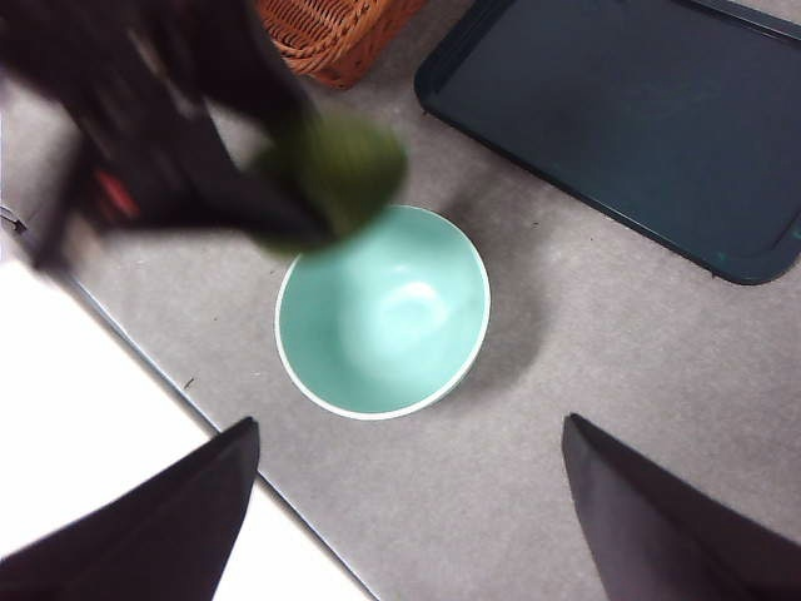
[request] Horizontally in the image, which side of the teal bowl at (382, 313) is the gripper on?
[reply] right
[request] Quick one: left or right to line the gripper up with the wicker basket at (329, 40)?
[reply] left
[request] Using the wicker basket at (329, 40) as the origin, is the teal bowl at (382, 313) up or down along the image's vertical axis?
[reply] down
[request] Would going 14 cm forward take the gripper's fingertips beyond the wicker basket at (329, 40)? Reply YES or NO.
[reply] NO
